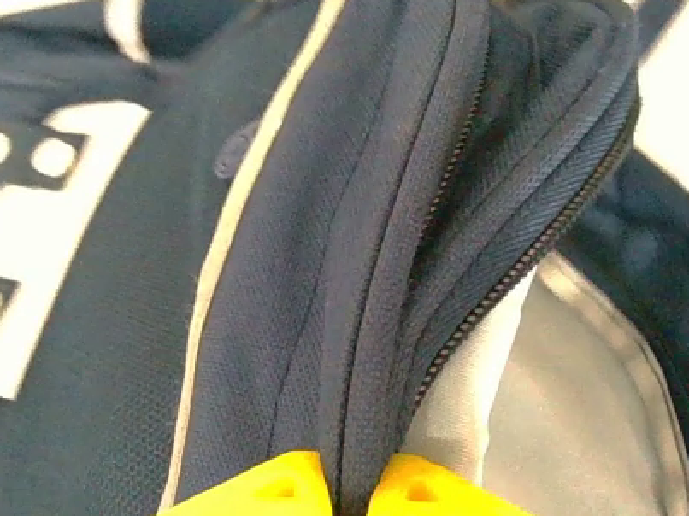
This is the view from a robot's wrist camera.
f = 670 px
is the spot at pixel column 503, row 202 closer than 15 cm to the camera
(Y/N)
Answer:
Y
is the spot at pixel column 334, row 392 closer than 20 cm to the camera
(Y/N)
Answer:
Y
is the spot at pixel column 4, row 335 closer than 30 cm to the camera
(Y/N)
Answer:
Y
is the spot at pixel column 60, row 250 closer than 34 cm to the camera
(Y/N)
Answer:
Y
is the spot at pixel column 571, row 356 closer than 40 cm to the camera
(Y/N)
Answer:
Y
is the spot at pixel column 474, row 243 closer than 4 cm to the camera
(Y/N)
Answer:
N
